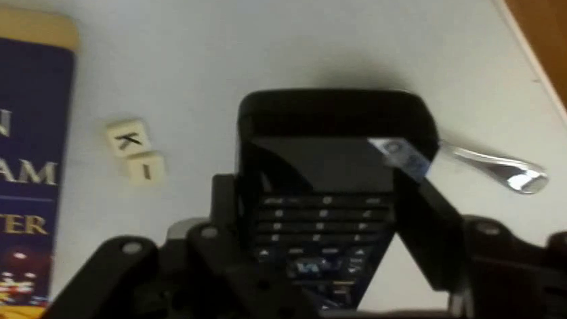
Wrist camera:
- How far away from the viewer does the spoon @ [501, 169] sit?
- 34.1 centimetres
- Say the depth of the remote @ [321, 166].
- 14.8 centimetres
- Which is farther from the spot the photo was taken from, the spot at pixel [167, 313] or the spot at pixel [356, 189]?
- the spot at pixel [356, 189]
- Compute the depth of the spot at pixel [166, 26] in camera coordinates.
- 21.9 centimetres
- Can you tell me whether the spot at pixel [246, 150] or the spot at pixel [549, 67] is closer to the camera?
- the spot at pixel [246, 150]
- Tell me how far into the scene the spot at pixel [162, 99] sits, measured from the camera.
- 24.3 centimetres
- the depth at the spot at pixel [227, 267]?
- 10.4 centimetres
